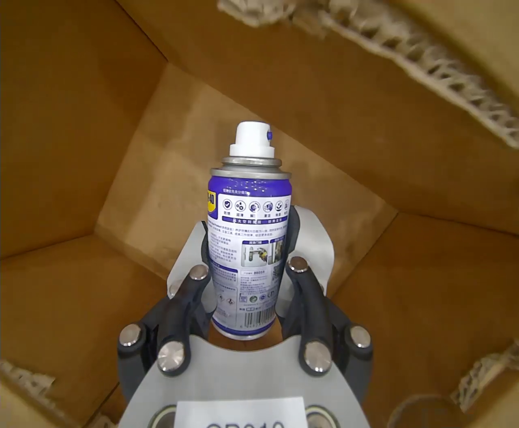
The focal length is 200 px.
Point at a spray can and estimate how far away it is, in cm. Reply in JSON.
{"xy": [247, 211], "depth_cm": 9.2}
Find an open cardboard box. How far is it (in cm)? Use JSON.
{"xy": [60, 122], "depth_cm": 14.1}
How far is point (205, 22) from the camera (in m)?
0.10
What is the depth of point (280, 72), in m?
0.10
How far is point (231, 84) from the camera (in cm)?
16.2
